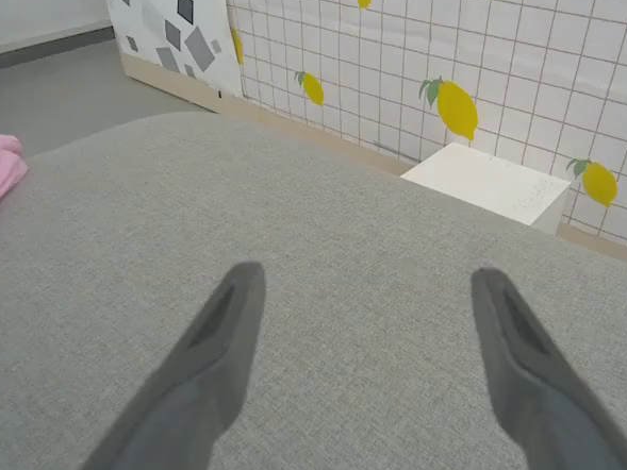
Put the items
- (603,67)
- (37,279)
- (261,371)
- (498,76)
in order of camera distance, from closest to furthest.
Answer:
1. (261,371)
2. (37,279)
3. (603,67)
4. (498,76)

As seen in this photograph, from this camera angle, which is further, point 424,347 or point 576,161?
point 576,161

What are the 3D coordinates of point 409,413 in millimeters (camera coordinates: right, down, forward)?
(38, 71, 207)

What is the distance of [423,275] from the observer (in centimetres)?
27.7

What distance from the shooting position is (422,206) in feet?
1.104

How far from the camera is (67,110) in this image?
1375 millimetres

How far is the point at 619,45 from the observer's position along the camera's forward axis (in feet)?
2.024

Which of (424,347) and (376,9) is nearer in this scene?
(424,347)

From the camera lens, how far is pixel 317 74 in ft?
3.280

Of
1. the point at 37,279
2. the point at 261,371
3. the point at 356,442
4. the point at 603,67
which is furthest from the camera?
the point at 603,67

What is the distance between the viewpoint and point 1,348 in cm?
25.2

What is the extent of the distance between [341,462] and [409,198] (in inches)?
7.59

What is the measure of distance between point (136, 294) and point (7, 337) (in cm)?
6.1

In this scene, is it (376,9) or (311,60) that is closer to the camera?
(376,9)

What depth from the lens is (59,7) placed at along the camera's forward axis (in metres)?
1.692

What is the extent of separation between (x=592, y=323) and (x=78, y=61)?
70.02 inches

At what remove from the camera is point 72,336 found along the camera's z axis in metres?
0.254

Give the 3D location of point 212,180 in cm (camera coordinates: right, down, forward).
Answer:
(-7.1, -3.8, 37.4)

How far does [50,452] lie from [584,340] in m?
0.229

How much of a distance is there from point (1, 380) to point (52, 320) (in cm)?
3.6

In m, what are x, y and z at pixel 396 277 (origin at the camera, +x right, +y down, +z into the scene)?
(0.044, 0.022, 0.276)

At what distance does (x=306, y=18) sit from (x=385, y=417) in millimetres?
884

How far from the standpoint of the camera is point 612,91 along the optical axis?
25.41 inches
